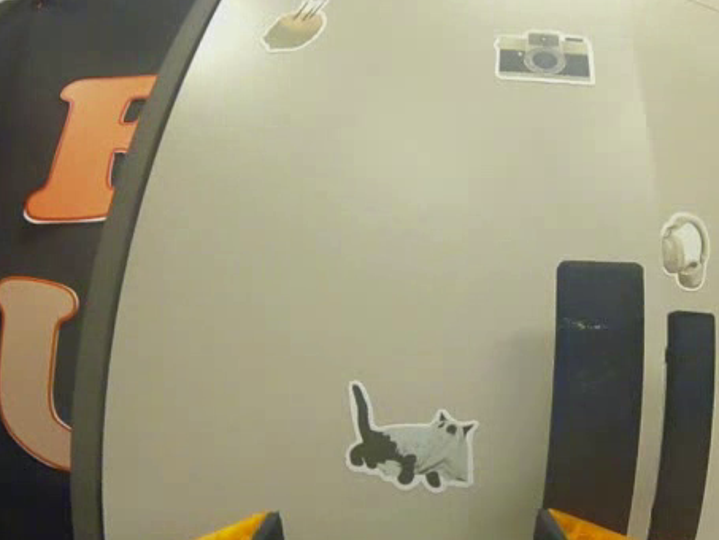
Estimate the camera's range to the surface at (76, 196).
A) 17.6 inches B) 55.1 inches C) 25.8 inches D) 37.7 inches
C)
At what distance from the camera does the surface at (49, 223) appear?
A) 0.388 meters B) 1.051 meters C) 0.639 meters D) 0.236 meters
C)
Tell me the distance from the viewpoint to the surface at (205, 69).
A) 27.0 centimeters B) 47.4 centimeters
A)
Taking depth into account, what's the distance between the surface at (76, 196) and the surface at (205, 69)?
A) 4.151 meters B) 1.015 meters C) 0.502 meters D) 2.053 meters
C)
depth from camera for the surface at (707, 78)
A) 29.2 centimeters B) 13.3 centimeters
A)
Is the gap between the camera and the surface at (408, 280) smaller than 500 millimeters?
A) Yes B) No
A)
